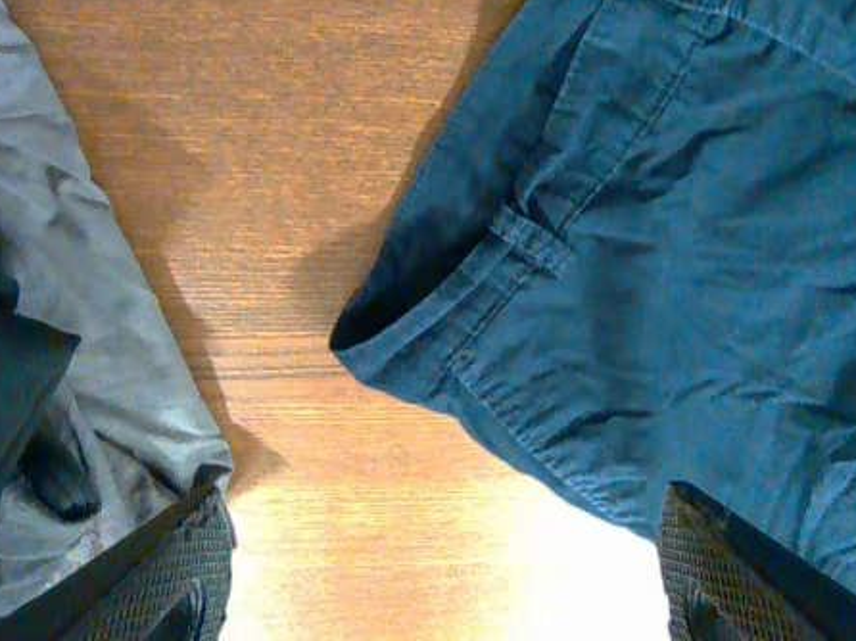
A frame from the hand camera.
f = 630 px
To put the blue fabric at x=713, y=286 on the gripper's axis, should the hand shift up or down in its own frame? down
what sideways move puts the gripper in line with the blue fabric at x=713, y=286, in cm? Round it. right: 11
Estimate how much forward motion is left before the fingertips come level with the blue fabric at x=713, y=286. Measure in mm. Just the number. 165
